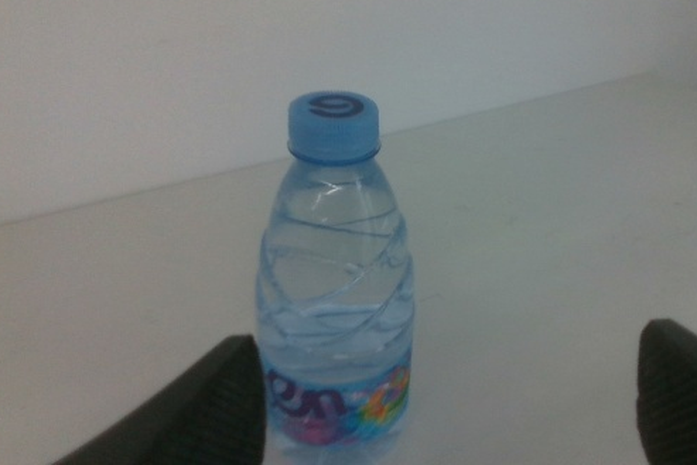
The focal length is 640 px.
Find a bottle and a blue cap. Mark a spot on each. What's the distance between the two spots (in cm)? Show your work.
Bottle: at (335, 303), depth ≈ 23.0 cm
Blue cap: at (335, 139), depth ≈ 21.2 cm
Offset in the image plane ≈ 5.7 cm
Depth offset = 23.0 - 21.2 = 1.8 cm
Total distance = sqrt(offset in the image plane^2 + depth offset^2) = sqrt(5.7^2 + 1.8^2) = 6.0 cm
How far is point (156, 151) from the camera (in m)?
0.483
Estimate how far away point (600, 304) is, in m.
0.401
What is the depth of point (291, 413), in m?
0.259
